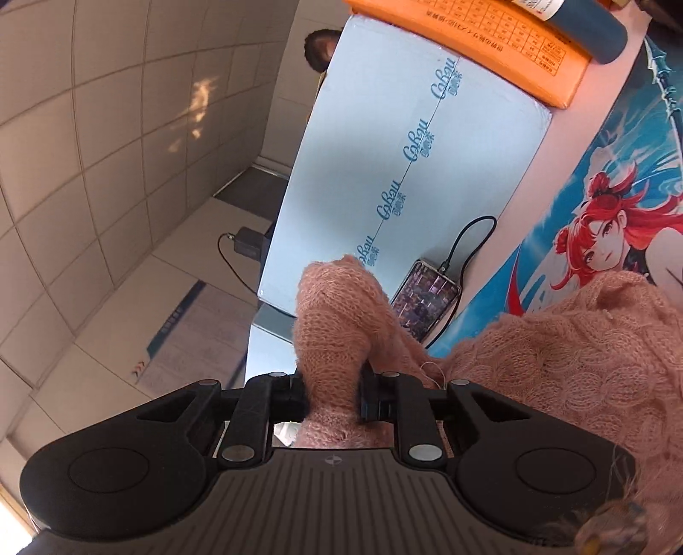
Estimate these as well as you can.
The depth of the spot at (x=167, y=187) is 2.63 m.
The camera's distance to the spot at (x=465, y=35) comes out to 0.24 m.
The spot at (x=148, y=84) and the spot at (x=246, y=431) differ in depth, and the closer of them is the spot at (x=246, y=431).
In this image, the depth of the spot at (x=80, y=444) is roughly 0.05 m.
